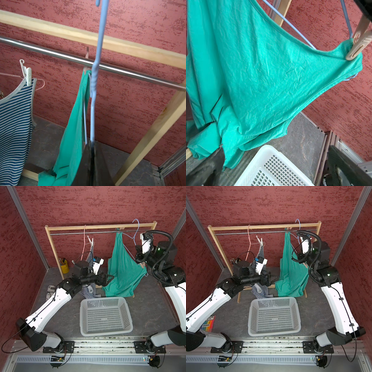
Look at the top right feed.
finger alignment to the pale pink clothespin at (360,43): right: 13.3 centimetres, up: 7.8 centimetres
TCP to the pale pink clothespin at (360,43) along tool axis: 11.7 centimetres
